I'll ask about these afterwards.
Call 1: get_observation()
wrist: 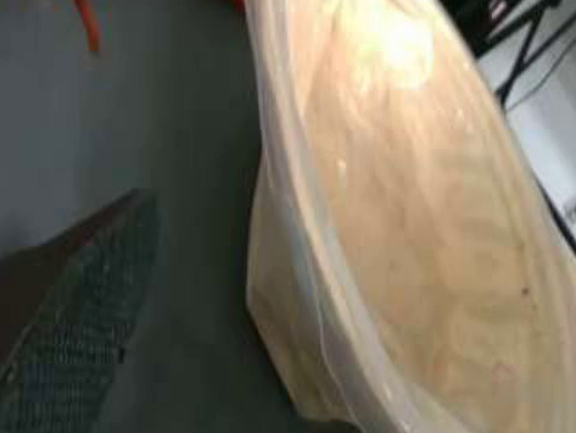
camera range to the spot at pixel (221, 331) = 19.1 cm.
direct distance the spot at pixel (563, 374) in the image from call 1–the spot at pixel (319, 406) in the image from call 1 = 8.3 cm.
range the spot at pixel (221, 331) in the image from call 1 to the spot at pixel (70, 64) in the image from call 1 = 8.0 cm.
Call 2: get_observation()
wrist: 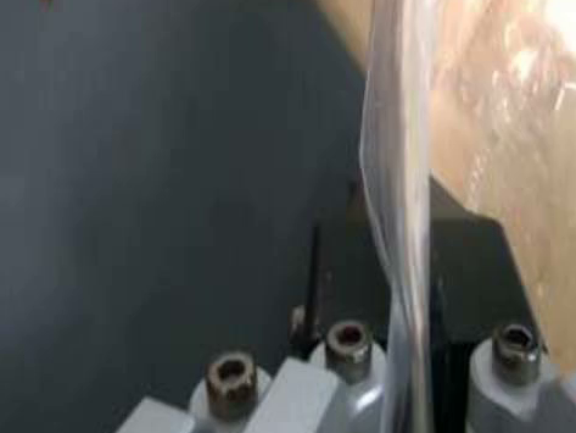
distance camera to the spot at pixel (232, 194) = 17.6 cm.
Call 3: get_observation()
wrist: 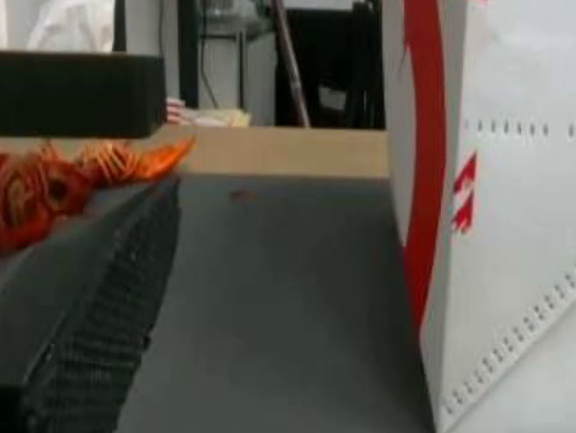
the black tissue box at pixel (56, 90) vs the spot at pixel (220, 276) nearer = The spot at pixel (220, 276).
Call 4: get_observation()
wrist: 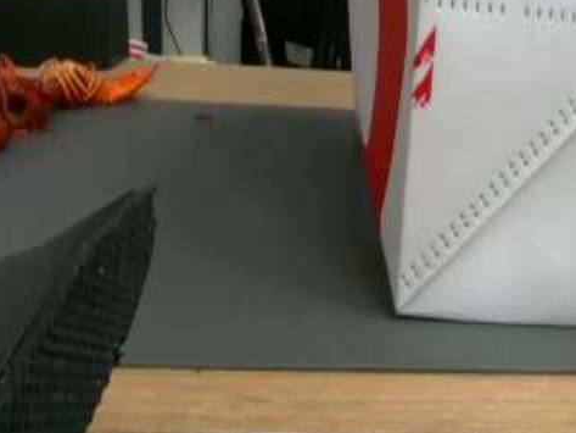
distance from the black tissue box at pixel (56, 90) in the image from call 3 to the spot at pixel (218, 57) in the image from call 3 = 115.0 cm.
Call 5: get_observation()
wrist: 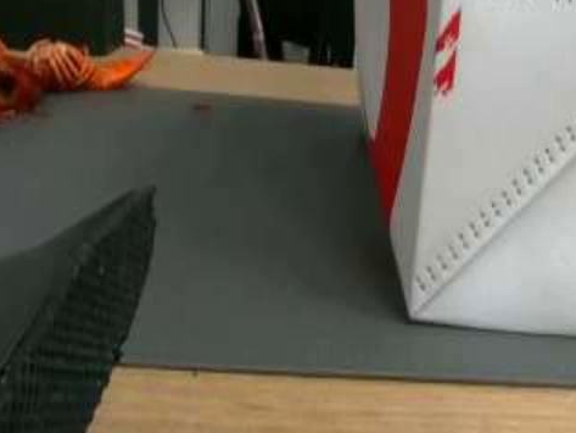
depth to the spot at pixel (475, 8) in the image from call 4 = 21.1 cm.
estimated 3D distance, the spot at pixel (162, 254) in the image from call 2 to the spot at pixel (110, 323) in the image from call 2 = 2.1 cm.
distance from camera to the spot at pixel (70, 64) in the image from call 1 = 19.4 cm.
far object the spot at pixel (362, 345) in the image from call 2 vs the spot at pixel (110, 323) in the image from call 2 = The spot at pixel (110, 323) in the image from call 2.
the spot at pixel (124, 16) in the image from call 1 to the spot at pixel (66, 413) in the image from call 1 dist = 15.5 cm.
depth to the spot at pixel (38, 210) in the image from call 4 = 33.1 cm.
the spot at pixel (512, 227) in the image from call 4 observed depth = 22.7 cm.
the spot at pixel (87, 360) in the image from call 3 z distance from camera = 9.2 cm.
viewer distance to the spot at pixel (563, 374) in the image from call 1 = 19.2 cm.
